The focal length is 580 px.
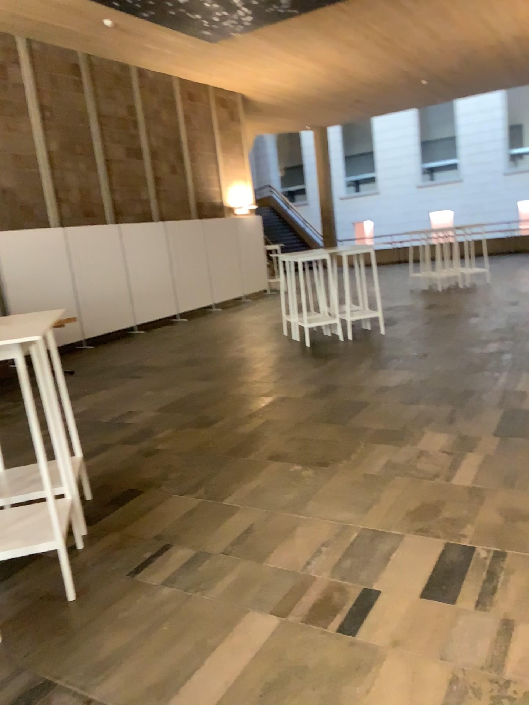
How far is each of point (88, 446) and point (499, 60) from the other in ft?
15.1

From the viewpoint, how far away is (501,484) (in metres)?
3.08

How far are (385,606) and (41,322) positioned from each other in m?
1.98

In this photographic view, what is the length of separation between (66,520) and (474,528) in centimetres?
197

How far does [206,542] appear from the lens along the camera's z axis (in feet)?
9.45

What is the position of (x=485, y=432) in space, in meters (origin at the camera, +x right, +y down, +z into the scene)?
(1.44, 0.57, 3.81)

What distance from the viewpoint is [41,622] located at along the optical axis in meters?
2.40

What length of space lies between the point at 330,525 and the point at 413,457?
918mm

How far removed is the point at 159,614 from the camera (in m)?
2.37

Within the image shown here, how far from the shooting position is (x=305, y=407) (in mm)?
4797

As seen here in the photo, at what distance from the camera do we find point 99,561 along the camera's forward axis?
281 centimetres

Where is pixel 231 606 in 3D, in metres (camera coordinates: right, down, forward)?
(-0.13, 1.06, 2.37)

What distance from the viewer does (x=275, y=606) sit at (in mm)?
2332

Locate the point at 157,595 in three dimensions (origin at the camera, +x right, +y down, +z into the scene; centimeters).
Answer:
(-45, 107, 250)

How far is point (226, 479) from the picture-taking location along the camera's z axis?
3598 mm

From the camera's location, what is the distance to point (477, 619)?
2.11 m

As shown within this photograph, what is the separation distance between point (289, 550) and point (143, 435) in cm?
211

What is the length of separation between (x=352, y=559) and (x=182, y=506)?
3.65ft
